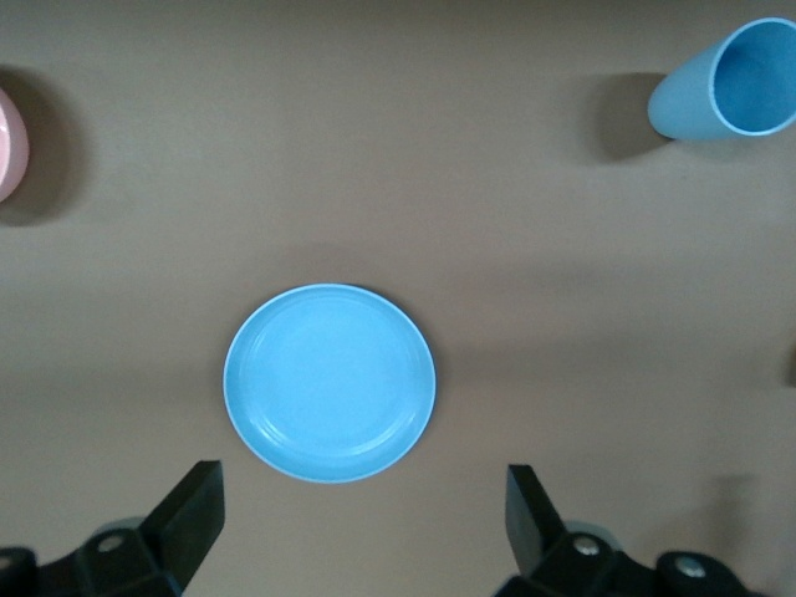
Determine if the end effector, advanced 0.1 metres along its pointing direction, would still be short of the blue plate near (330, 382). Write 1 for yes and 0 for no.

1

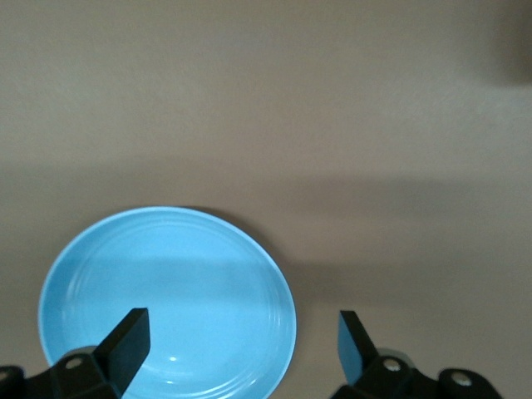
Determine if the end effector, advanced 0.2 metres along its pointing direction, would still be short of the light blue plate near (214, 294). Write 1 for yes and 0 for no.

0

